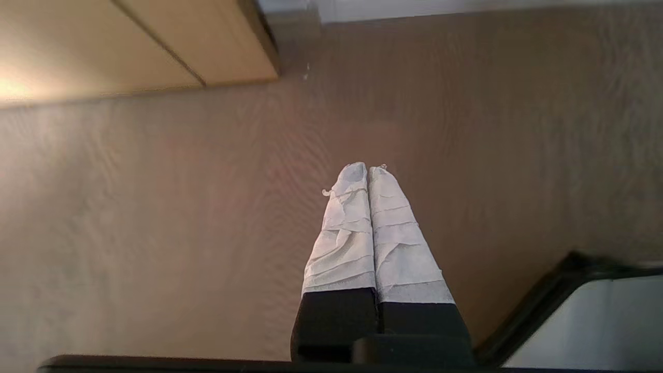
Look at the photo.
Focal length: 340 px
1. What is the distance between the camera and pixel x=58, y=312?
Estimated at 680 mm.
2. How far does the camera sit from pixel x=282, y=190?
667 mm, roughly.
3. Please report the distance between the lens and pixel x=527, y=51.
I'd estimate 665 mm.
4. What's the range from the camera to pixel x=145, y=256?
Maybe 677 mm.
